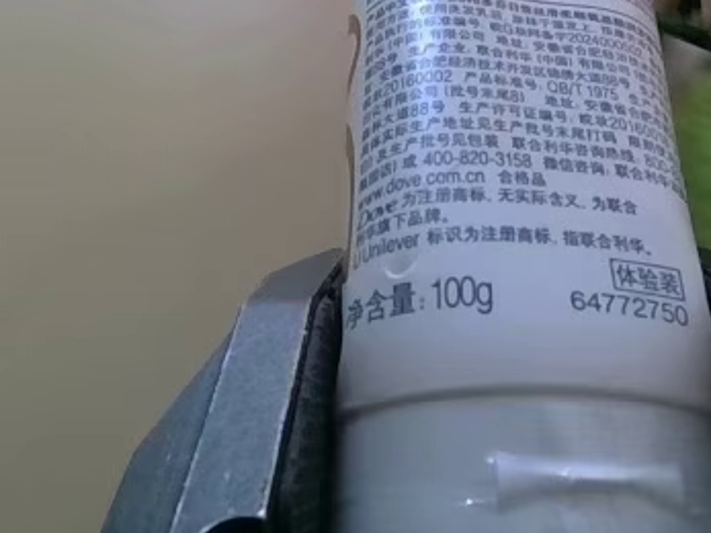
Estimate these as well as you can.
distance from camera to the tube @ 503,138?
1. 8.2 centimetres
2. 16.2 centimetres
1

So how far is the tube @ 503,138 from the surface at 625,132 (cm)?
1.5 centimetres

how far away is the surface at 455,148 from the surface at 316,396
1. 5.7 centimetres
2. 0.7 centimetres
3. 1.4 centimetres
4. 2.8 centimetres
4

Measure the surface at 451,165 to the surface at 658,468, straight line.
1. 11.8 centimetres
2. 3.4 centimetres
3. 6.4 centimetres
2

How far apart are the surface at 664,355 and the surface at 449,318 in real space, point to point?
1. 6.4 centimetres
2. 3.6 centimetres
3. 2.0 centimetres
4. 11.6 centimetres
3

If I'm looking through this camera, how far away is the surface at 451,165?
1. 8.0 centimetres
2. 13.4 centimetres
1

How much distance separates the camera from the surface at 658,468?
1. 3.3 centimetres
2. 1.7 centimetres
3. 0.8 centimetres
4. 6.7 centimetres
4

